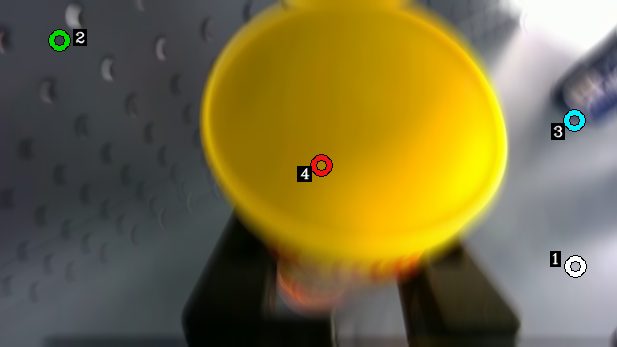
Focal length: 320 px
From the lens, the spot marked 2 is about 13.7 cm away.
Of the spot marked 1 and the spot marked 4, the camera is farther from the spot marked 1.
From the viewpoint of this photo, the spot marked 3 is 37.4 cm away.
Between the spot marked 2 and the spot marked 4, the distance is 14.8 cm.
